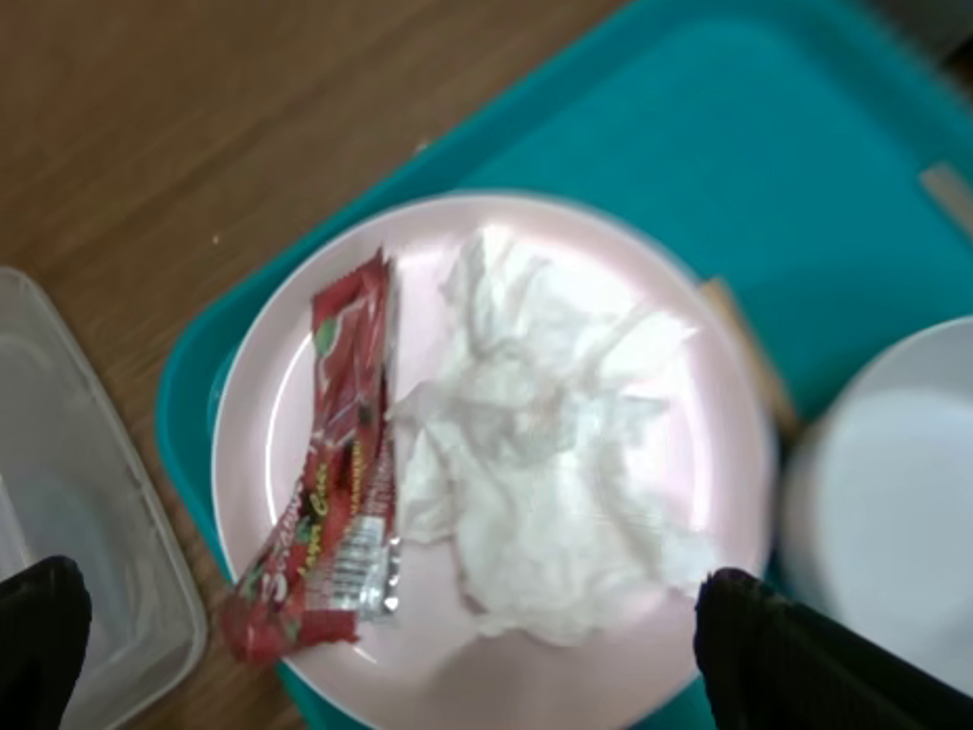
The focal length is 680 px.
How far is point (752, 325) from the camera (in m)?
0.241
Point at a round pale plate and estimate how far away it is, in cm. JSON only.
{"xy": [427, 676], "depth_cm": 23.2}
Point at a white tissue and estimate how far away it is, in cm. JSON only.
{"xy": [522, 425], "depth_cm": 23.3}
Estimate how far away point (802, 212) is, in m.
0.246
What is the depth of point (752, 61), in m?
0.261
